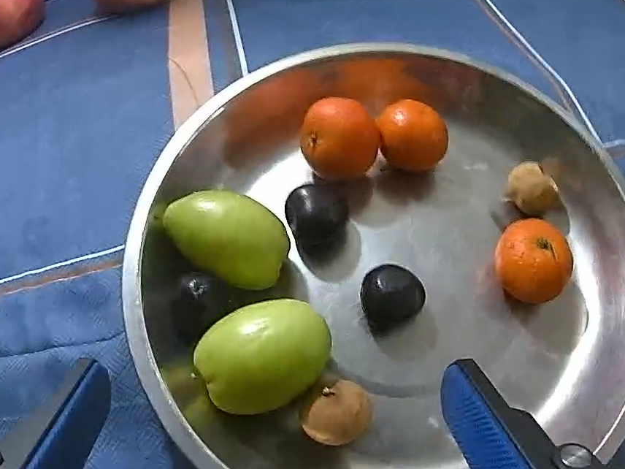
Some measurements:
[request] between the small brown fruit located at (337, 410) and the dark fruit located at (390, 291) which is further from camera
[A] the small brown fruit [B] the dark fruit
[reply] [B] the dark fruit
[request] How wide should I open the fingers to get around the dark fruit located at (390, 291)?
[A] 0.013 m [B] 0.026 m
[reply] [B] 0.026 m
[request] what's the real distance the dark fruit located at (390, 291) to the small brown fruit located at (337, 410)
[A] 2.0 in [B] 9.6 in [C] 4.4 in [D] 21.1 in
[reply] [A] 2.0 in
